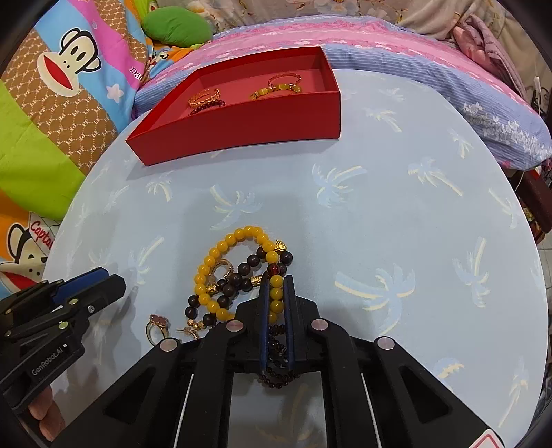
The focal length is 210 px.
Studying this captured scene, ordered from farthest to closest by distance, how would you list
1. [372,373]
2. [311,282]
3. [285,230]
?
[285,230], [311,282], [372,373]

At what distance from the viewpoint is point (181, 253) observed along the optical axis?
154 mm

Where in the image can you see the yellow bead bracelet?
[221, 262]

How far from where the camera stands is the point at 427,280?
0.357 feet

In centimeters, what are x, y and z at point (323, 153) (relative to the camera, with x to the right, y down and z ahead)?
(4.1, -6.9, 17.8)

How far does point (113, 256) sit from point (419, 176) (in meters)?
0.295

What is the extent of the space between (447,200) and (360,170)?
80 millimetres

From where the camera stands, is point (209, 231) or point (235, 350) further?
point (209, 231)

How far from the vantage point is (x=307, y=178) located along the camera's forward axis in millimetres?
166

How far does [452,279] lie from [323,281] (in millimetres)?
91

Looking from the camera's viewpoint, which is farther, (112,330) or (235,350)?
(112,330)

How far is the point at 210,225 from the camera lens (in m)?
0.161

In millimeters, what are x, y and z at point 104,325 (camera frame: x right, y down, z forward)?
(-157, 85, 133)

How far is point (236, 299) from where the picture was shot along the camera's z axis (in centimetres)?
12.9

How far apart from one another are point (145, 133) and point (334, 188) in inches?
8.04

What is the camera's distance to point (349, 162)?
0.168 metres

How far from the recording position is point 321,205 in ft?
0.496

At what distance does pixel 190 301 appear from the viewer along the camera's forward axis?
0.127m
